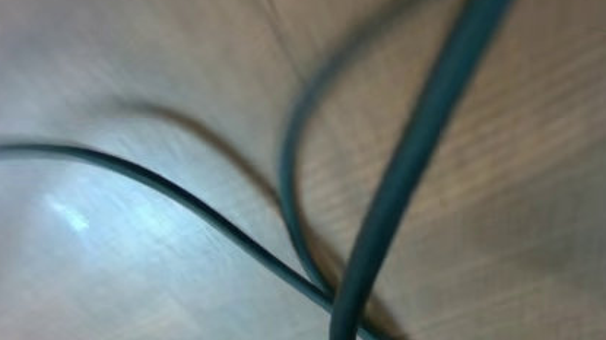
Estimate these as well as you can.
Q1. Could you check which is nearer to the camera, the surface at (95, 277) or the surface at (596, 308)?
A1. surface at (596, 308)

Q2. Give me the depth of the surface at (5, 85). Report lengths in meters.
A2. 0.173

Q3. Out of the surface at (333, 25) and the surface at (95, 35), which is closer in?
A3. surface at (333, 25)

Q4. what depth is the surface at (266, 70) at
Report lengths in meters.
A4. 0.144

Q5. The surface at (263, 132) to the surface at (5, 85), how far in meters?
A5. 0.096

Q6. Estimate the distance between the camera and the surface at (263, 132). Report lengths in meters.
A6. 0.147

Q7. Between the surface at (95, 277) and the surface at (596, 308), what's the distance in meters?
A7. 0.167

